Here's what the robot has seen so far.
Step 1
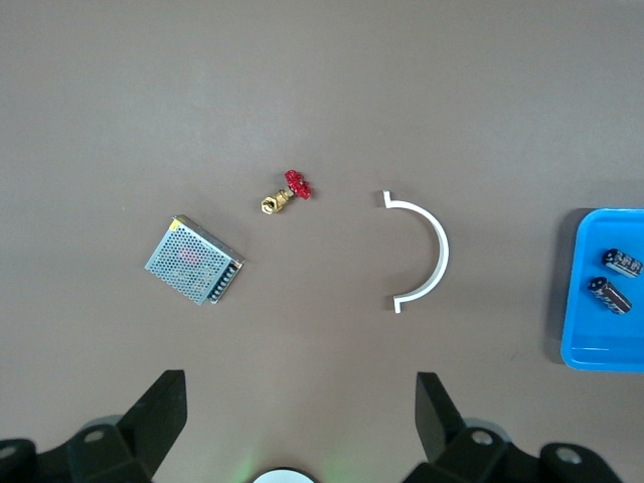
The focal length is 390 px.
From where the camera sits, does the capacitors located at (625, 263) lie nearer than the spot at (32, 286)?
Yes

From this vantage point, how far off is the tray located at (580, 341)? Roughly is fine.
0.65 meters

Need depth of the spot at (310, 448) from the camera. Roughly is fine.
0.72 meters

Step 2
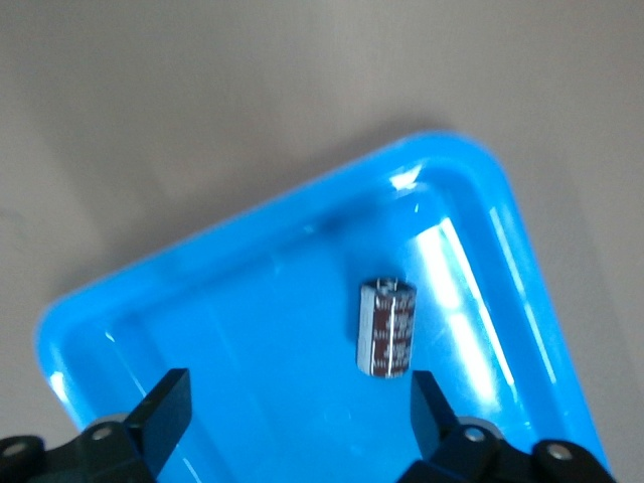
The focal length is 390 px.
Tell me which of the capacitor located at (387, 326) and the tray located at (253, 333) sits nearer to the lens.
The capacitor

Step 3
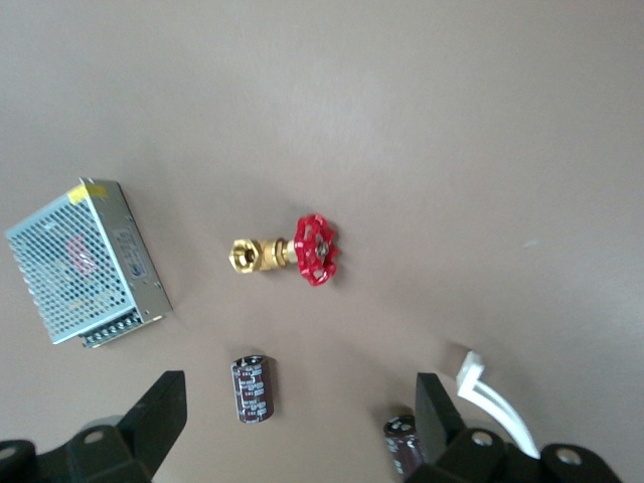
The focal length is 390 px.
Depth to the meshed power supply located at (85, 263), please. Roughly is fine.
0.32 meters

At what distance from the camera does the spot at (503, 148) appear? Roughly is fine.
0.27 meters

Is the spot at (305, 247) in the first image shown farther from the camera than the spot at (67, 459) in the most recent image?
Yes

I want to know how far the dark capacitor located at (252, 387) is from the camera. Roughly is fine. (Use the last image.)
0.31 meters

